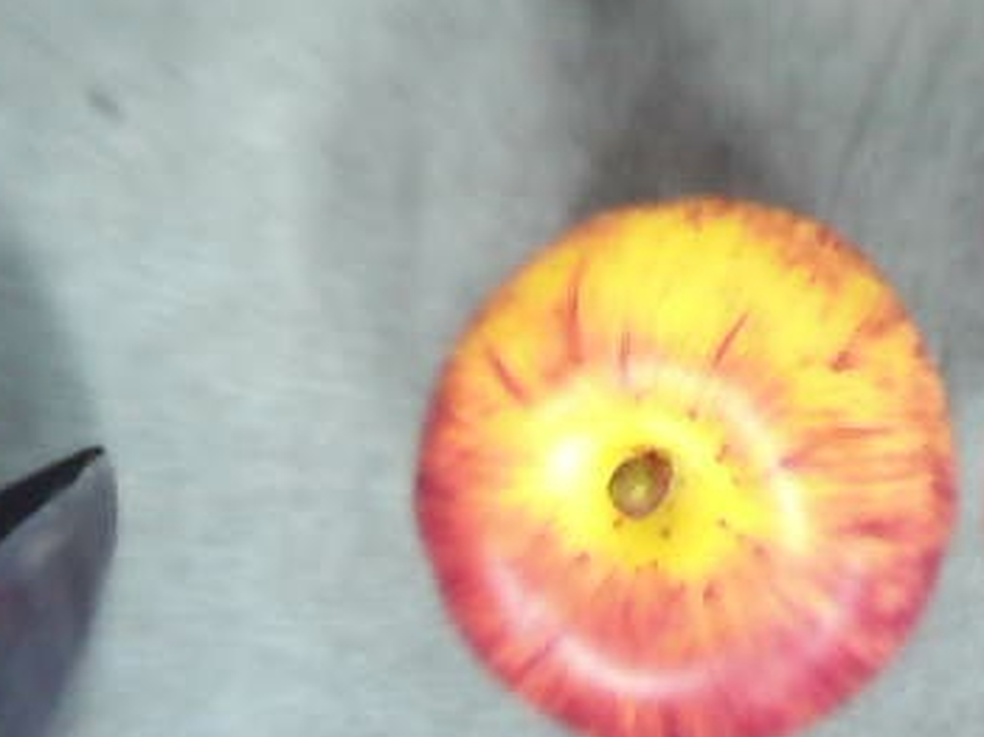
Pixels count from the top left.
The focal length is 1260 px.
Prompt: Tell me the distance between the camera and the apple.
Response: 16.0 centimetres

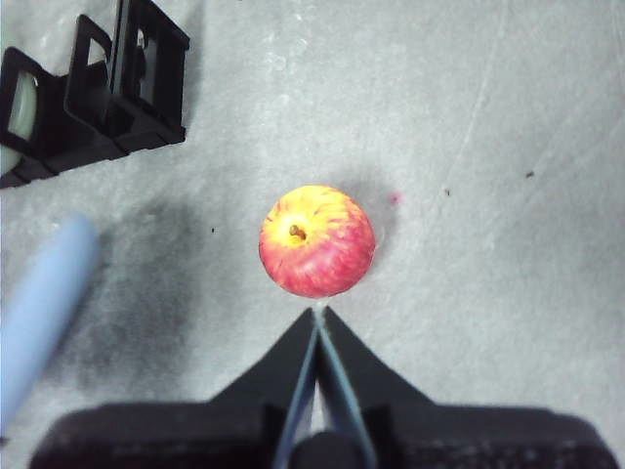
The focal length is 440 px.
Prompt: Tell me the distance between the camera and the apple.
Response: 27.0 centimetres

